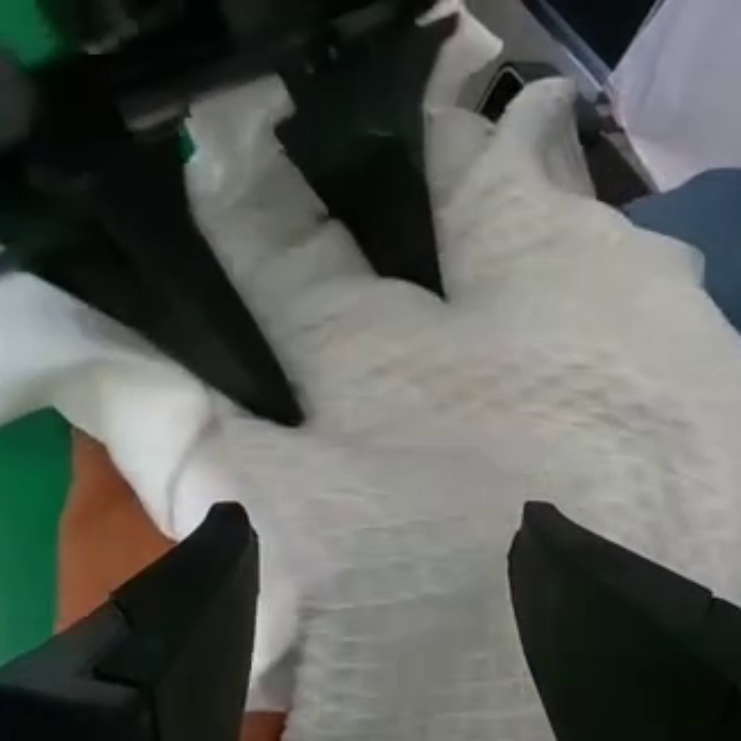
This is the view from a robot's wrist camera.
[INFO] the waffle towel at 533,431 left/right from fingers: Right 4.2 centimeters.
